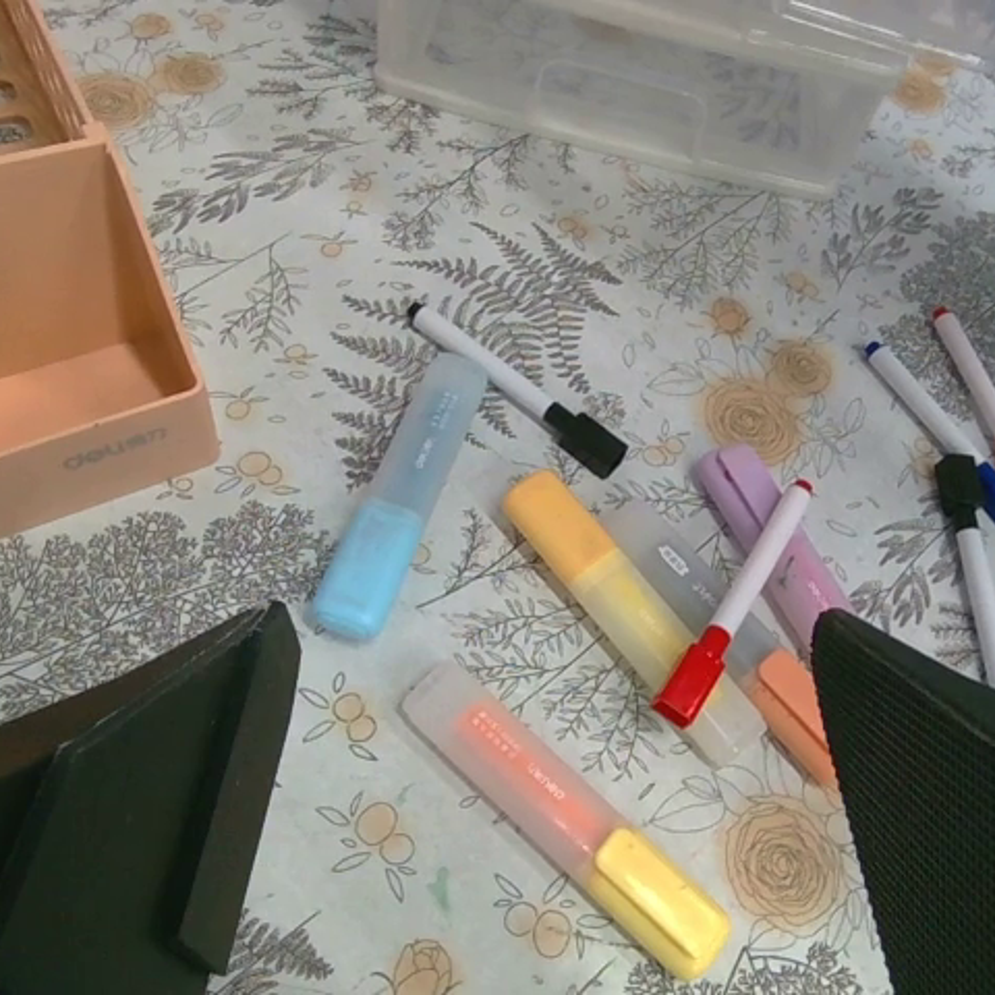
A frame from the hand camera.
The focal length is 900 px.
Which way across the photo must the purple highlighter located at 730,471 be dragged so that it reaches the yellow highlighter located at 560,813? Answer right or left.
Left.
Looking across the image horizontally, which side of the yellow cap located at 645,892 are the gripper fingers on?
Left.
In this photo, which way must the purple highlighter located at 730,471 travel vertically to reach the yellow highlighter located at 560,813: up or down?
Down.
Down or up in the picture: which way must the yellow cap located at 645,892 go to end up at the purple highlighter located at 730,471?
Up.
